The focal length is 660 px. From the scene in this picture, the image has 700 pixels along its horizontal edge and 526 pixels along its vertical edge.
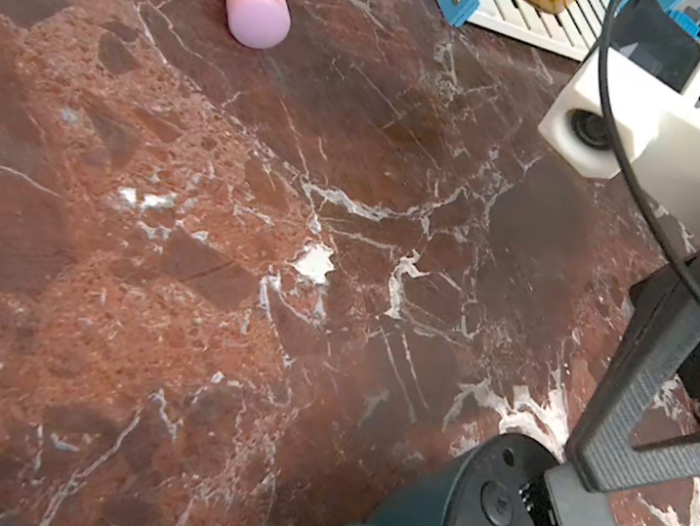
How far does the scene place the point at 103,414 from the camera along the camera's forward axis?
0.611 feet

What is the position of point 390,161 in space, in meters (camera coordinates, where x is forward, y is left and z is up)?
(0.321, -0.021, 0.045)

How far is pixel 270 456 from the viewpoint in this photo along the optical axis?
20.8cm

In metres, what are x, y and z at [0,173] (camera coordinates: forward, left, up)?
(0.204, 0.099, 0.023)

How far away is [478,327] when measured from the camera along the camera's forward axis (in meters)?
0.301

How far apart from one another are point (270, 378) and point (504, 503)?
0.086 metres

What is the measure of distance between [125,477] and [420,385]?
11.9 centimetres

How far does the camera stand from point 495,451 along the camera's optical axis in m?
0.188

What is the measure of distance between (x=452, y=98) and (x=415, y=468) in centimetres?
22.5

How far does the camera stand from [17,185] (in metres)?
0.205

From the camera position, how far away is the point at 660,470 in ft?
0.597

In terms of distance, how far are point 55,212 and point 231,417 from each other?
3.05 inches

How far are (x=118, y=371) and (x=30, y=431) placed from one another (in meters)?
0.027

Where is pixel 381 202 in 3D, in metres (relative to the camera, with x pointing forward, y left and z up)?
(0.302, -0.016, 0.025)

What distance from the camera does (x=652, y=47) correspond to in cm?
20.6

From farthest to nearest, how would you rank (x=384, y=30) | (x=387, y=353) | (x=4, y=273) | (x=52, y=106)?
1. (x=384, y=30)
2. (x=387, y=353)
3. (x=52, y=106)
4. (x=4, y=273)

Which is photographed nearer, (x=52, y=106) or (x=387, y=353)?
(x=52, y=106)

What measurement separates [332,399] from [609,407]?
3.75 inches

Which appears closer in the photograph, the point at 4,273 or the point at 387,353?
the point at 4,273

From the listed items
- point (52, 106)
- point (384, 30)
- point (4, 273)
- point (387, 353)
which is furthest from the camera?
point (384, 30)

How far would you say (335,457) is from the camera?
0.726 ft

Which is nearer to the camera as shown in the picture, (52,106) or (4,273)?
(4,273)

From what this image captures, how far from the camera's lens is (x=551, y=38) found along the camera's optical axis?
50.2cm
